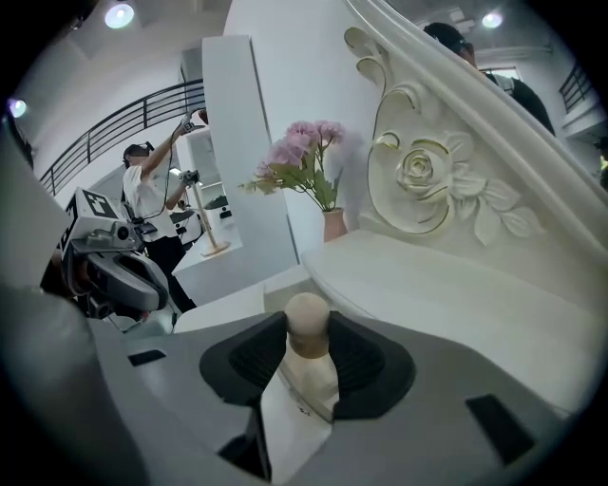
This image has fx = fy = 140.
Okay, the spot at pixel column 388, row 205 versus the spot at pixel column 399, row 179: which one's closer to the camera? Return JSON.
Answer:
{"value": "spot at pixel column 399, row 179"}
Could you figure out which of the spot at pixel column 239, row 145 and the spot at pixel column 352, row 208 is farther away? Return JSON.
Answer:
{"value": "spot at pixel column 239, row 145"}
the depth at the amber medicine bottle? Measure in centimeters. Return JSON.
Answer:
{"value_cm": null}
